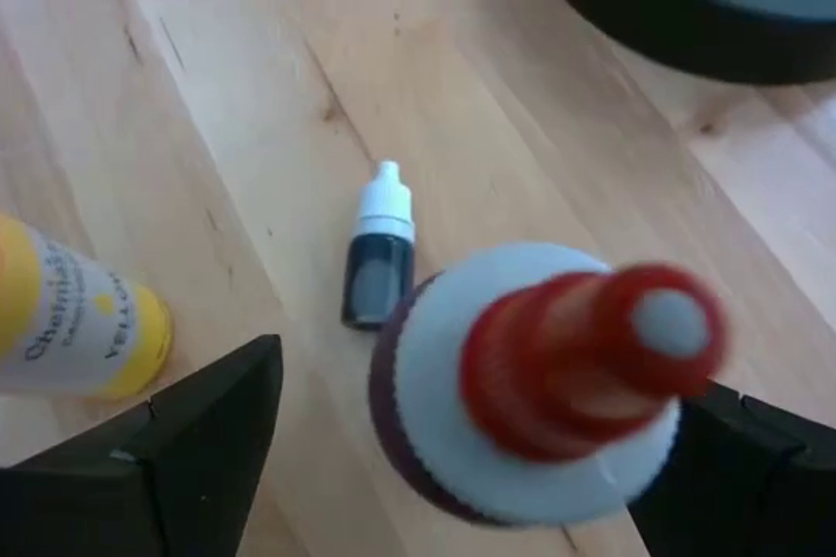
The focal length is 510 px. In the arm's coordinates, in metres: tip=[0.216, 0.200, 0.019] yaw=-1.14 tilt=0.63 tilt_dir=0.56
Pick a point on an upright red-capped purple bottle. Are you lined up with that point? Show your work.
Upright red-capped purple bottle: pixel (544, 387)
Spot straight below the gripper: (442, 359)
Offset right in the picture ≈ 0.008 m
Offset up in the picture ≈ -0.009 m
Picture right, in the arm's axes = (cos(yaw), sin(yaw)) = (cos(-1.14), sin(-1.14)) = (0.418, -0.909)
Picture up, in the arm's axes = (-sin(yaw), cos(yaw)) = (0.909, 0.418)
Move = offset right · picture right + offset up · picture up = 0.008 · (0.418, -0.909) + (-0.009) · (0.909, 0.418) = (-0.005, -0.011) m
Target = tip + move = (0.216, 0.200) + (-0.005, -0.011) = (0.211, 0.189) m
Distance to move = √((-0.005)² + (-0.011)²) = 0.012 m
Lined up (within 0.02 m)? 0.012 < 0.02, so yes
